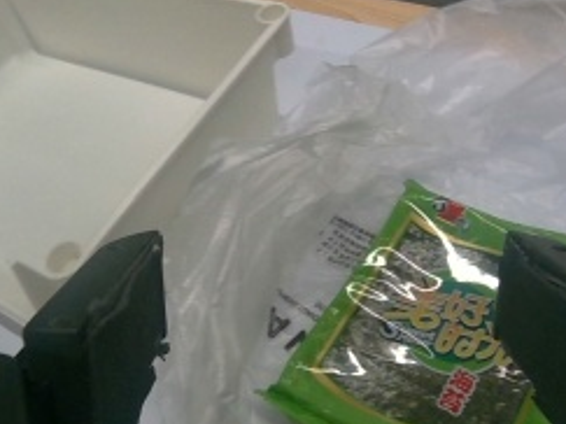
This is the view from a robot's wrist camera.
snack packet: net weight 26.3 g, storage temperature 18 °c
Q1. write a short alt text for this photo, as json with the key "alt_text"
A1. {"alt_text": "a gripper reaching over a shiny green snack packet on a clear plastic bag, beside an off-white tray"}

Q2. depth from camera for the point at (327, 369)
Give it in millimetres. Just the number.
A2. 221

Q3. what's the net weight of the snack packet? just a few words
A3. 26.3 g

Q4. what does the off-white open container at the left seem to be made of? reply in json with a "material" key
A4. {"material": "plastic"}

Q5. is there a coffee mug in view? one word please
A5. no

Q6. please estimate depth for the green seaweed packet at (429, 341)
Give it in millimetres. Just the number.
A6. 222

